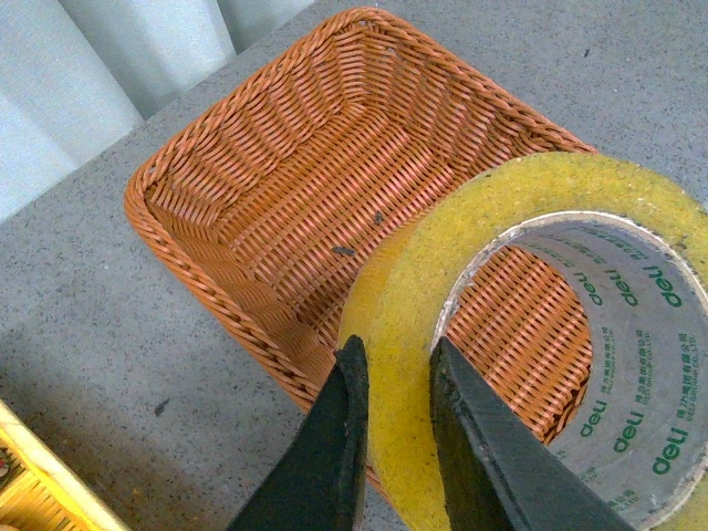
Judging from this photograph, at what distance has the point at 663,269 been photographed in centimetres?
11.2

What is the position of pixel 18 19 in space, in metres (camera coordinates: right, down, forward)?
(-0.212, -0.160, 0.278)

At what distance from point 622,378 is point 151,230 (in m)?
0.261

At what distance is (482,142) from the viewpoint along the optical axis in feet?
1.098

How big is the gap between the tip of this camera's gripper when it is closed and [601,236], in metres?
0.062

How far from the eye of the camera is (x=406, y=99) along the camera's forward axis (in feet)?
1.183

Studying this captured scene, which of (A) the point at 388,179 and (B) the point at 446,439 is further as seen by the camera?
(A) the point at 388,179

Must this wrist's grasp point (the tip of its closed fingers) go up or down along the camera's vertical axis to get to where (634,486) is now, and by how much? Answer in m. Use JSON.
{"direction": "down", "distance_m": 0.036}

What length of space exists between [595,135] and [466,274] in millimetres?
352

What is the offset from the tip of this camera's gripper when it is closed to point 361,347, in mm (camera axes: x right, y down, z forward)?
(-9, -2, -7)

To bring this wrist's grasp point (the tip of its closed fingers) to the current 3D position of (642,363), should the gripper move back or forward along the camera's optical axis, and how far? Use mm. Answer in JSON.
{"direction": "forward", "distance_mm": 27}

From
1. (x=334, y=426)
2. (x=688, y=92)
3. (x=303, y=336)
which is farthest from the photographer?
(x=688, y=92)

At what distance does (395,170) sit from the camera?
358 mm

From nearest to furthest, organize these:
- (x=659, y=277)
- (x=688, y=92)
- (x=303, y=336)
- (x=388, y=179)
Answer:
(x=659, y=277)
(x=303, y=336)
(x=388, y=179)
(x=688, y=92)

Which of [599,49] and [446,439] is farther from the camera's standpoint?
[599,49]

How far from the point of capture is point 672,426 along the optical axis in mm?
115

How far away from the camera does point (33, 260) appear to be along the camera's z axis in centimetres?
34.5

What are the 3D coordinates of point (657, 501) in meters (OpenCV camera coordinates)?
(0.073, 0.055, 0.105)

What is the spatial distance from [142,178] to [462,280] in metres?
0.261

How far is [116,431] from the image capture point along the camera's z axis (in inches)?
11.47

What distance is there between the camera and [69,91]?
1.082 feet

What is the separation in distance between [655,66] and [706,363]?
0.410 meters

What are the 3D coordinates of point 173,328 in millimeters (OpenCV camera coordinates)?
(-131, 40, 320)

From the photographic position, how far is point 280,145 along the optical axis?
1.173ft

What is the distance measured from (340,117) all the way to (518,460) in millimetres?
357

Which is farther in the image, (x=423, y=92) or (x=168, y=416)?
(x=423, y=92)
